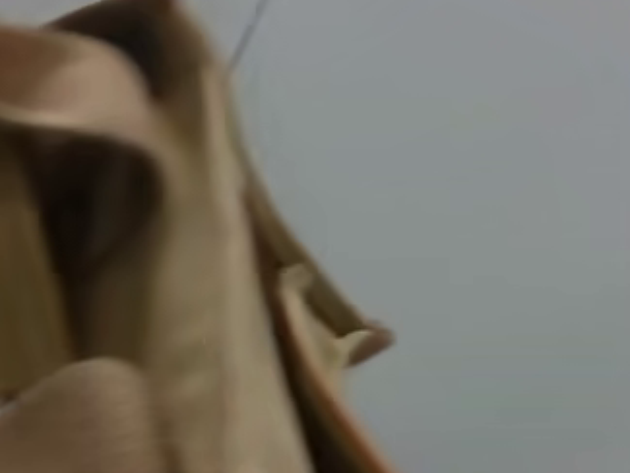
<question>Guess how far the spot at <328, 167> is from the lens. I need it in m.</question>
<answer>0.755m</answer>
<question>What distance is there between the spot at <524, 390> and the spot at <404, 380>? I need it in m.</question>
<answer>0.069m</answer>
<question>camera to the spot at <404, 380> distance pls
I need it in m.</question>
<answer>0.660m</answer>
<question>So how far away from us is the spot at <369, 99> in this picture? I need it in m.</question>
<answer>0.771m</answer>
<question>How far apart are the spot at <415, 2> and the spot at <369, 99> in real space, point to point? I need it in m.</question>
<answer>0.079m</answer>
